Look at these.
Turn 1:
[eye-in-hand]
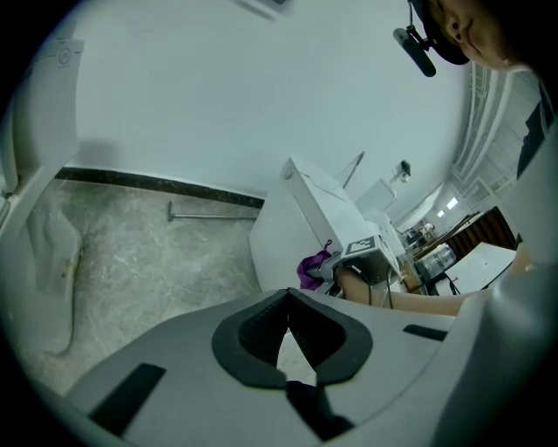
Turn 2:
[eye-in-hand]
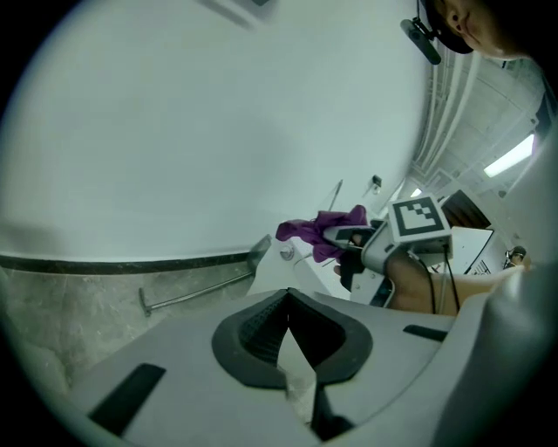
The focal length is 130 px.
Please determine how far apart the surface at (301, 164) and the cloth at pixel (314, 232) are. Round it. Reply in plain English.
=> They're about 0.46 m apart.
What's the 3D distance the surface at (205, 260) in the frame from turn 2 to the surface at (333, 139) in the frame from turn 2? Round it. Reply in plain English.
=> Close to 0.93 m.
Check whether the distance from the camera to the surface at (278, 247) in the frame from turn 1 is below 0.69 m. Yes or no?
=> yes
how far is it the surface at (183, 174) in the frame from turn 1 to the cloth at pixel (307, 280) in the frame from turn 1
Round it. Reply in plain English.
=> I'd say 0.78 m.
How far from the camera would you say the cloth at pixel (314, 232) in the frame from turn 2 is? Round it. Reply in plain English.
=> Somewhere near 0.24 m.
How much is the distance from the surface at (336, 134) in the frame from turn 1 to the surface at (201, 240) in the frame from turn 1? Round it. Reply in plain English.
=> I'd say 0.96 m.
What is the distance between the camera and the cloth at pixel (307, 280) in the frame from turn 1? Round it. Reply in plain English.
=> Depth: 0.30 m.
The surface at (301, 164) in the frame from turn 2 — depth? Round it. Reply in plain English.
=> It's roughly 0.59 m from the lens.
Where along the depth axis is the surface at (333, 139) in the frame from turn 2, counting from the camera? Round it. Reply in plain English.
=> 0.59 m or so.
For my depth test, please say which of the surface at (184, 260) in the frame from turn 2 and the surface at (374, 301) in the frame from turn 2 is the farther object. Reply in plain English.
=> Farther: the surface at (184, 260) in the frame from turn 2
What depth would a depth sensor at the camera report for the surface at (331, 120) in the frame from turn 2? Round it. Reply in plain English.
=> I'd estimate 0.50 m.
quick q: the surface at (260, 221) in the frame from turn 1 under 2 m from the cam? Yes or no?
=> yes
